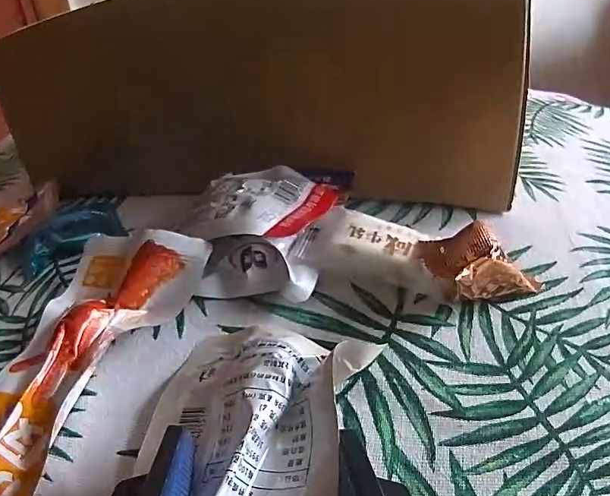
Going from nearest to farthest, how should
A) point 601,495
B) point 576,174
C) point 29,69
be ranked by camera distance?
point 601,495 < point 29,69 < point 576,174

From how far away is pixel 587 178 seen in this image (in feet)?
0.83

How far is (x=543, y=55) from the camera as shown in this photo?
1745 millimetres

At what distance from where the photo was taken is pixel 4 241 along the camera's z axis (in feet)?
0.74

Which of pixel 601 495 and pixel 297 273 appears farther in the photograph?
pixel 297 273

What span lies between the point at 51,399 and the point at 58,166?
18.3cm

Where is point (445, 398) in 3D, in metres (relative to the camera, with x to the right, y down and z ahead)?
(0.045, 0.046, 0.137)

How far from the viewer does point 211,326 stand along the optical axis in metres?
0.17

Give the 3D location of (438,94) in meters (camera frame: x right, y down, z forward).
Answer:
(0.059, -0.069, 0.194)

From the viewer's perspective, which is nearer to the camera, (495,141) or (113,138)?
(495,141)

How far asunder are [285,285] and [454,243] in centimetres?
6.4

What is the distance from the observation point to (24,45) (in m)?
0.21

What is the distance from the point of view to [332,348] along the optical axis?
0.16m

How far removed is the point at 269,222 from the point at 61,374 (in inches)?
3.72

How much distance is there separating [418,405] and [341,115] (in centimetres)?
13.4

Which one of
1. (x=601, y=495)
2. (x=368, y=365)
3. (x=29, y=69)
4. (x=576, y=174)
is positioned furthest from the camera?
(x=576, y=174)

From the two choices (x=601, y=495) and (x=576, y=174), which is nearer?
(x=601, y=495)

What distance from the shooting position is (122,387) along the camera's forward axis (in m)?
0.15

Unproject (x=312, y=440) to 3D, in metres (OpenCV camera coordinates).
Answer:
(0.002, 0.046, 0.107)

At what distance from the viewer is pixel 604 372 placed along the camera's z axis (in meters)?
0.14

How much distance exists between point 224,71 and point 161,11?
1.66 inches

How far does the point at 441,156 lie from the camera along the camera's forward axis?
212 mm

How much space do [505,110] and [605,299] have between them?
9.1 cm
